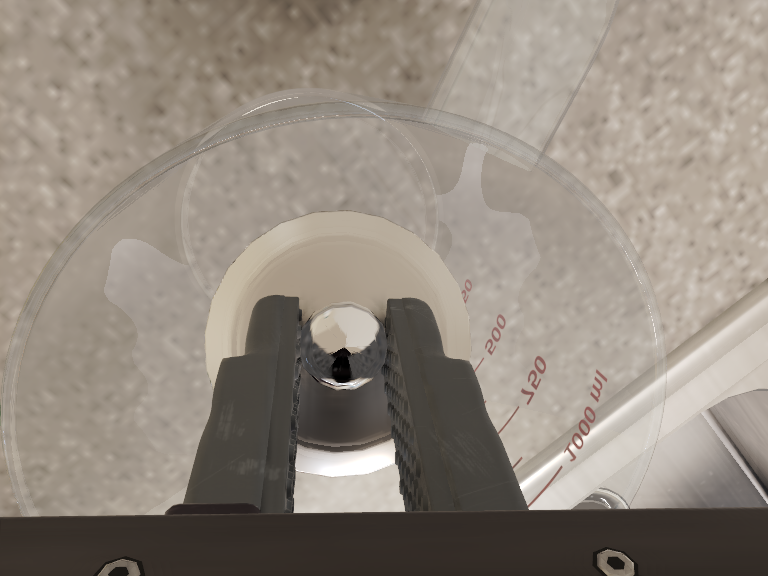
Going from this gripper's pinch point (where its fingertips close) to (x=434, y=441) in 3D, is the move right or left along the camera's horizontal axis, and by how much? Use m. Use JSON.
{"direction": "right", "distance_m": 0.018}

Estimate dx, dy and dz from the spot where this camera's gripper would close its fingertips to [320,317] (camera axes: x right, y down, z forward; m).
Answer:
(-0.004, -0.004, -0.015)

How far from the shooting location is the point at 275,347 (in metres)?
0.134

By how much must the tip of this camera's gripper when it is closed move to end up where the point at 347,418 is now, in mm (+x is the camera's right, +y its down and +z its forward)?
(1, 21, 3)

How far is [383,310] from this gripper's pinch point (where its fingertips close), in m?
0.012

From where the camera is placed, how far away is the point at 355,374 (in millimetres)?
148

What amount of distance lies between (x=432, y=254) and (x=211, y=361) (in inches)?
2.43

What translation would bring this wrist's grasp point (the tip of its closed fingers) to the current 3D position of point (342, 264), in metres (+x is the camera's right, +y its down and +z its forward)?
(0.000, -0.017, 0.005)

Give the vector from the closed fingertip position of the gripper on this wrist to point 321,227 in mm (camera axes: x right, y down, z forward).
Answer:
(-6, -26, 6)

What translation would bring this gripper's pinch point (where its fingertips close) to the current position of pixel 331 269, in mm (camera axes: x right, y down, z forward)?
(-3, -16, 4)

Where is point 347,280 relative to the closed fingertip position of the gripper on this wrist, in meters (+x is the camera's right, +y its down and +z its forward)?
(0.001, -0.013, 0.004)

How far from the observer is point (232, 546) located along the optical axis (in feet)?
0.229

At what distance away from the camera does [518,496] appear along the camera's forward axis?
0.098 meters

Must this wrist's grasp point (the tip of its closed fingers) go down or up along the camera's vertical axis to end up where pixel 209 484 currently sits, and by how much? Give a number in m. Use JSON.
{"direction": "down", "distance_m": 0.017}

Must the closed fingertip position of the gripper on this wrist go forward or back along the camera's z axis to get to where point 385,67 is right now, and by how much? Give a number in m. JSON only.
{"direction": "forward", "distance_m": 0.076}

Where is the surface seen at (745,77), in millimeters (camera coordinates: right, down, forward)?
(141, -82, 261)

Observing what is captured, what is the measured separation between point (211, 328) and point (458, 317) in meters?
0.062

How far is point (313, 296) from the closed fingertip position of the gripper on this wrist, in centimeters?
1.2

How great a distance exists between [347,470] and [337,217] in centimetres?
6.4

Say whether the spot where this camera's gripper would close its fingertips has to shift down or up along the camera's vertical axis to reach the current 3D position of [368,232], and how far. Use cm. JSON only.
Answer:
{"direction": "up", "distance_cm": 2.5}
